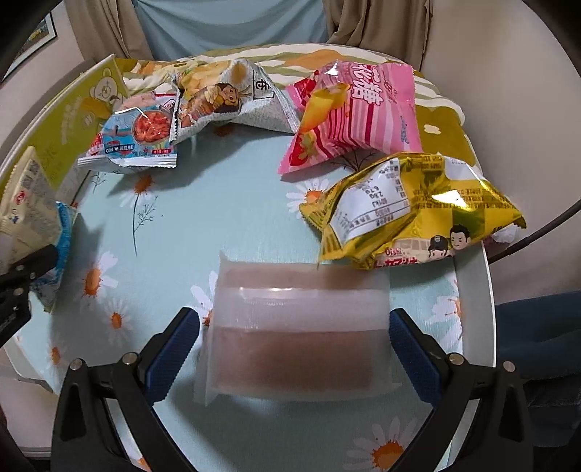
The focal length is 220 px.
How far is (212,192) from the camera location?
151mm

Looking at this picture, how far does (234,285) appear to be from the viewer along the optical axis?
0.106 metres

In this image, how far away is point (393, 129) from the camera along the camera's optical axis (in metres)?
0.108

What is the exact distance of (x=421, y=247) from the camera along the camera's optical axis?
8.7cm

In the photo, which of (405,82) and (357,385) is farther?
(405,82)

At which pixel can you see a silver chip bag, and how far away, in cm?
(229,102), 13.7 cm

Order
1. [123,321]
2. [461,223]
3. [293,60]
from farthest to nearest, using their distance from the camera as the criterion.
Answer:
[293,60] > [123,321] > [461,223]

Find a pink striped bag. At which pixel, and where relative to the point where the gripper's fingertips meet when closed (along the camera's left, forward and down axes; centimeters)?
[360, 113], offset (-4.1, -1.7, -11.8)

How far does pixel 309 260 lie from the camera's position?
125 mm

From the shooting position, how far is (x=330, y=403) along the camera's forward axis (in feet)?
0.292

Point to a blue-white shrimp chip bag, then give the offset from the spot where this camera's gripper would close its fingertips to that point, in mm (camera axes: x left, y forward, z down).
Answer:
(134, 142), offset (124, 0, -120)

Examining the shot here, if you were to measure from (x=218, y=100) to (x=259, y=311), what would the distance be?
0.147 meters

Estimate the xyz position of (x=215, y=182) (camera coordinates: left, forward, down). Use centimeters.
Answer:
(5.6, 15.5, -4.9)

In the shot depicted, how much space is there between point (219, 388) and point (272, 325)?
0.042 metres

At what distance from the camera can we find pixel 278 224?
0.137 m

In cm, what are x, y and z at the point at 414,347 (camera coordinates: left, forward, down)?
(-4.9, 7.3, 4.0)

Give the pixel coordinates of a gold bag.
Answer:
(410, 211)

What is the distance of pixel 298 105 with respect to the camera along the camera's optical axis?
15.4cm

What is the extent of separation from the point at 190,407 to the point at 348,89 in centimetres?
21.0

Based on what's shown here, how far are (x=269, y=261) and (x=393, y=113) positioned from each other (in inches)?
4.60

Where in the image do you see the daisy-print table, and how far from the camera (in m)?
(225, 203), 0.146 m

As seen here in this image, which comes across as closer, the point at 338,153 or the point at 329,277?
the point at 329,277
